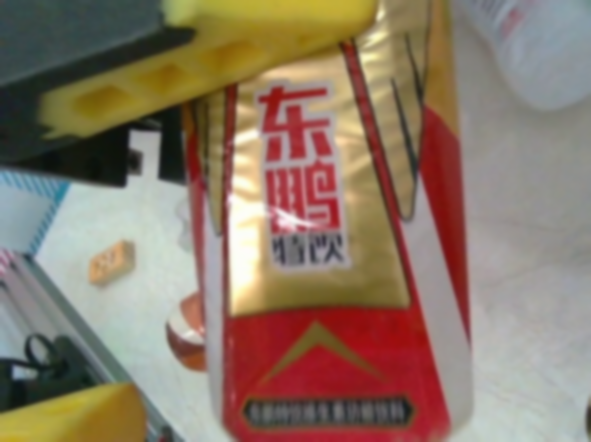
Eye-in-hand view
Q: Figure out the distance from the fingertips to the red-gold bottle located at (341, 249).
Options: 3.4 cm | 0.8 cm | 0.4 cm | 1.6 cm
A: 3.4 cm
